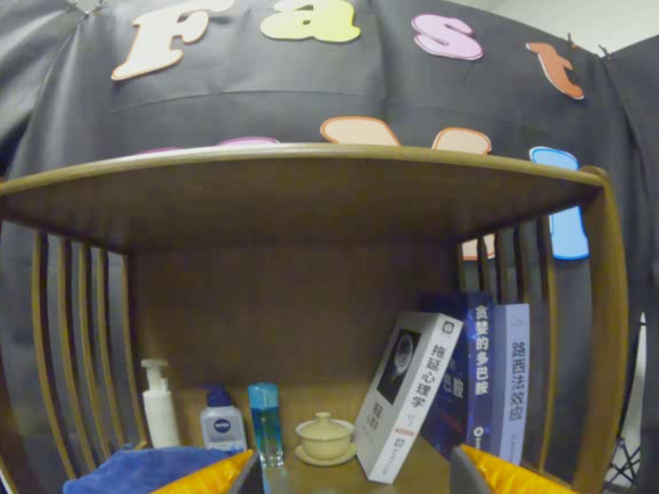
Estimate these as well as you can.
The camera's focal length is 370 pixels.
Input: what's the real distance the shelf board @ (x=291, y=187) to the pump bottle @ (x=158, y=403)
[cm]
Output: ~39.1 cm
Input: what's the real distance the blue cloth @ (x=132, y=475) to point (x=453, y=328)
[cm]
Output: ~42.0 cm
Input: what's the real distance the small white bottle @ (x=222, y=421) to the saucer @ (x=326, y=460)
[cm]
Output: ~15.9 cm
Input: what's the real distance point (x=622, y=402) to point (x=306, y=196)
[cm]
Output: ~36.3 cm
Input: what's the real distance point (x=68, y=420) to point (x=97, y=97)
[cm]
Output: ~70.9 cm
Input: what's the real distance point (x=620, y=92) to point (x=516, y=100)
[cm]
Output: ~62.2 cm
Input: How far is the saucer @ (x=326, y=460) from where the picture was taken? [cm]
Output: ~42.6 cm
